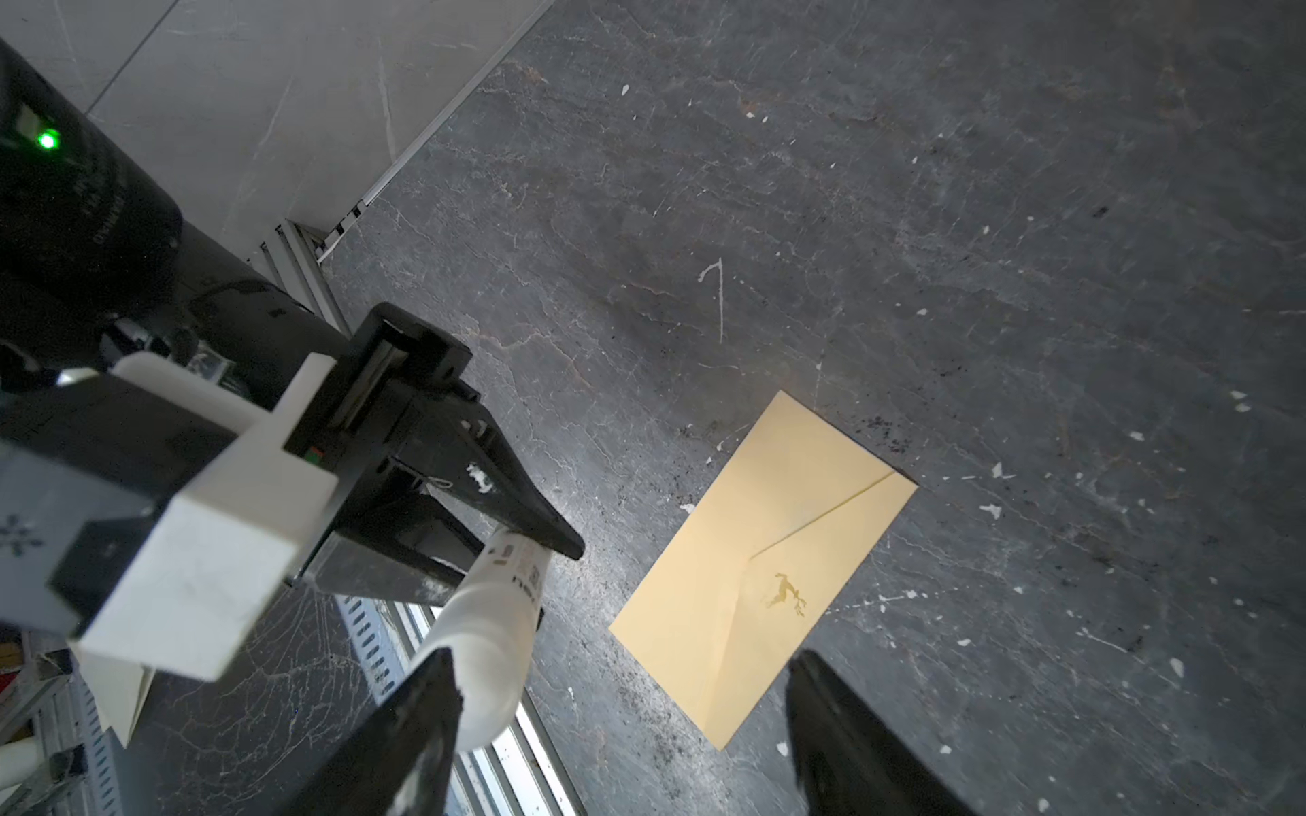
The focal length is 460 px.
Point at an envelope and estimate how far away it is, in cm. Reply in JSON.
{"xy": [800, 505], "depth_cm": 33.0}
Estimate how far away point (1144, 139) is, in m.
0.307
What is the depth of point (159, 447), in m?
0.077
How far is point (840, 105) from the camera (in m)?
0.376
